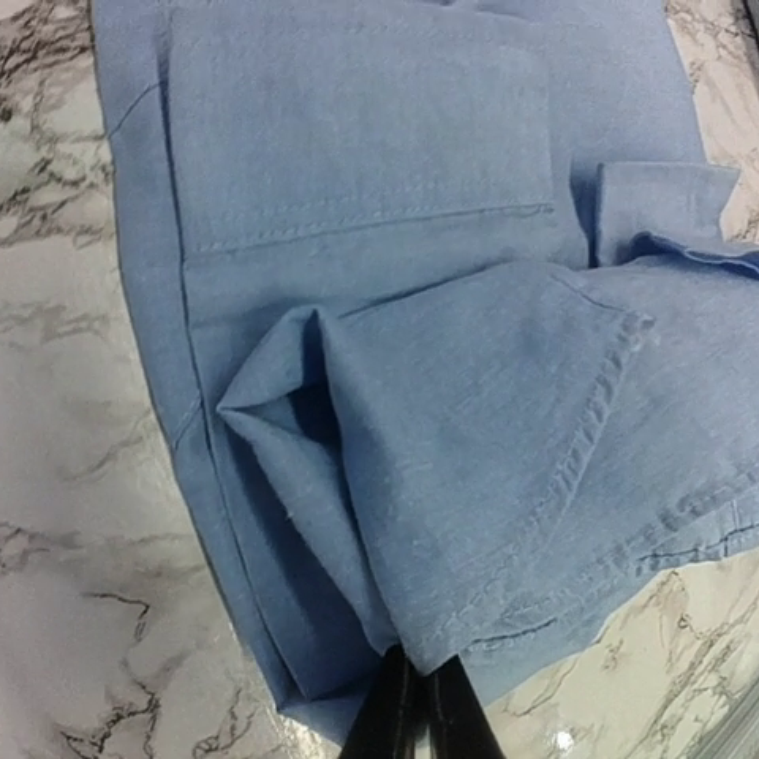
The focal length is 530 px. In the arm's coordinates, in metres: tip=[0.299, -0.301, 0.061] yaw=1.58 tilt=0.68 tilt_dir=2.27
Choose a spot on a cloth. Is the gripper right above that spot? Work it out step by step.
Cloth: pixel (399, 272)
Spot straight below the gripper: (340, 600)
Gap right in the image ≈ 0.020 m
Gap up in the image ≈ 0.083 m
Image right, in the arm's axes = (cos(yaw), sin(yaw)) = (cos(1.58), sin(1.58)) = (-0.009, 1.000)
Image up, in the arm's axes = (-sin(yaw), cos(yaw)) = (-1.000, -0.009)
Move = gap right × image right + gap up × image up = 0.020 × (-0.009, 1.000) + 0.083 × (-1.000, -0.009) = (-0.083, 0.019) m
New position = tip + move = (0.299, -0.301) + (-0.083, 0.019) = (0.216, -0.282) m
Length of the move = √((-0.083)² + 0.019²) = 0.085 m
Lined up (within 0.02 m)? 0.085 ≥ 0.02, so no
